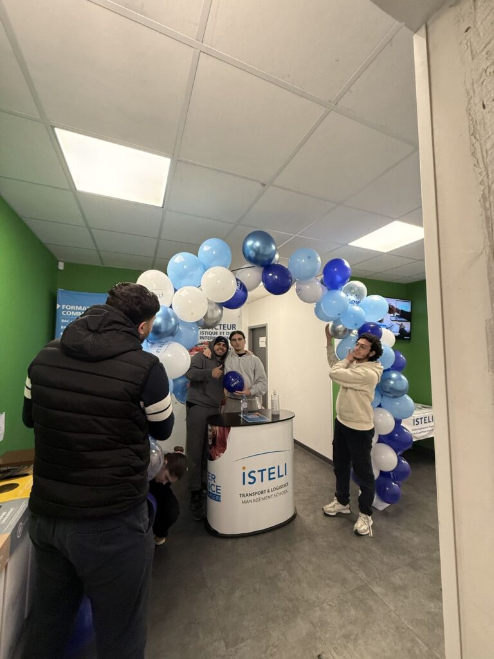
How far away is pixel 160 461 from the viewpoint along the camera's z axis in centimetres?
180

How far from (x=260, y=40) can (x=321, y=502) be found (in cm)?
341

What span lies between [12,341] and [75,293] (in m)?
1.20

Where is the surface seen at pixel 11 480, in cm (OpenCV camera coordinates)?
(-145, 93, 170)

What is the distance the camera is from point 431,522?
8.05ft

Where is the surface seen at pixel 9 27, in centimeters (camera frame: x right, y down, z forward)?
(-91, -116, 106)

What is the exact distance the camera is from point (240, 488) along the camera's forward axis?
88.0 inches

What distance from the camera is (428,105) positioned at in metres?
0.57

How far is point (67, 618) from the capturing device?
3.38 feet

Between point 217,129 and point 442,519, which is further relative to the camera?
point 217,129

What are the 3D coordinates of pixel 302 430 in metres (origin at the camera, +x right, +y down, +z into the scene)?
(0.88, 1.59, 4.34)

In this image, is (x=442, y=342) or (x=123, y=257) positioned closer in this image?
(x=442, y=342)

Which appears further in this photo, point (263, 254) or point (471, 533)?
point (263, 254)

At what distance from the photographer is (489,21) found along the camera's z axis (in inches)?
19.1

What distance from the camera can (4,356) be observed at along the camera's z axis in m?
2.24

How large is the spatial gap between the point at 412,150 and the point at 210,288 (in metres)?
1.57

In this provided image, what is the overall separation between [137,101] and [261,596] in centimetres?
285

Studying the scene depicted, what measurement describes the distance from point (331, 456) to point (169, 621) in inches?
105

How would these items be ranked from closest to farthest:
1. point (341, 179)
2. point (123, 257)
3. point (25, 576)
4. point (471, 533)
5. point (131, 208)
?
point (471, 533), point (25, 576), point (341, 179), point (131, 208), point (123, 257)

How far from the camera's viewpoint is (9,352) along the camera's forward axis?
2.33m

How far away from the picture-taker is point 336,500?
8.48ft

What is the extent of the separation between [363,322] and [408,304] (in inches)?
114

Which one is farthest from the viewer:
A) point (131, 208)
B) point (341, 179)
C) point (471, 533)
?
point (131, 208)
